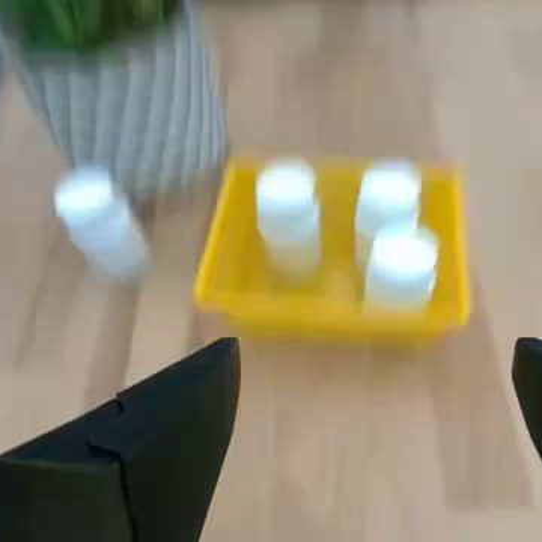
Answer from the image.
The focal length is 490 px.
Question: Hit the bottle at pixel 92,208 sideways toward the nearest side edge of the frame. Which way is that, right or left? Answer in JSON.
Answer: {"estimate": "left"}

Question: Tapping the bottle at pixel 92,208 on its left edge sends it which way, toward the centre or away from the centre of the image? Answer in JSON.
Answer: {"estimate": "toward the centre"}

